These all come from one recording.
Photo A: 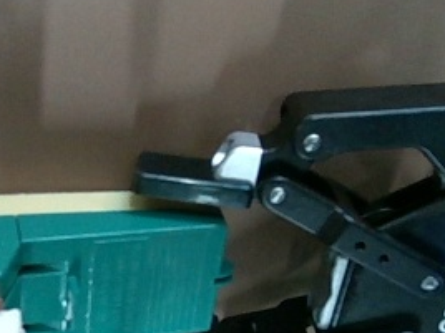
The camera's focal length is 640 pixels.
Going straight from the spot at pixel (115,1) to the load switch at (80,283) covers 9 centimetres.
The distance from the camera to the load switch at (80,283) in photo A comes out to 19 centimetres.
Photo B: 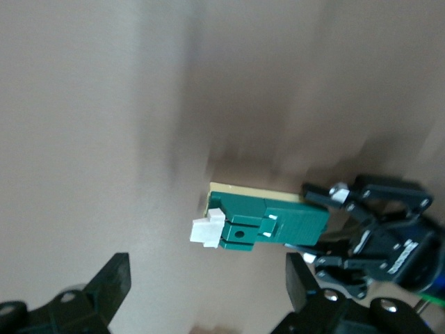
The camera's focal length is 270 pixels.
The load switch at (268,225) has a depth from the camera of 26 centimetres.
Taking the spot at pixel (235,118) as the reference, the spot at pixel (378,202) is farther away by 6 centimetres.
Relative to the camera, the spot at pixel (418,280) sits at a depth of 25 centimetres.
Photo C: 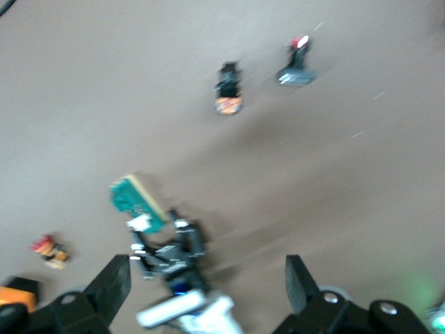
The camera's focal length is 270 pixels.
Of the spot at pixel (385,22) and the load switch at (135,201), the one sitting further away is the load switch at (135,201).
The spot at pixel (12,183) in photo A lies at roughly 20 centimetres from the camera.
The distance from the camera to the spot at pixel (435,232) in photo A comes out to 21 centimetres.
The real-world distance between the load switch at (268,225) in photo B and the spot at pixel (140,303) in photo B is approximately 21 centimetres.
